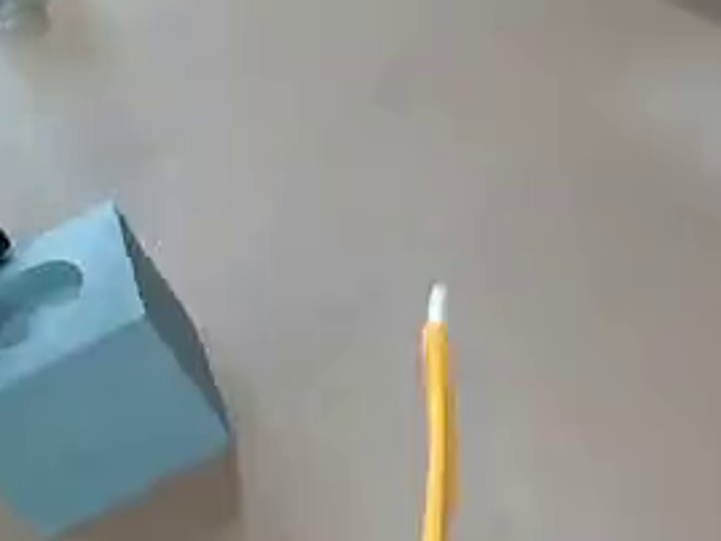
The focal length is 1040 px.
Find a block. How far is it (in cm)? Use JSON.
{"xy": [71, 392], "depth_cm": 38.9}
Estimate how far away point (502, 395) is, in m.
0.414
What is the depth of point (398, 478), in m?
0.399
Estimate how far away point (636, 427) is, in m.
0.385
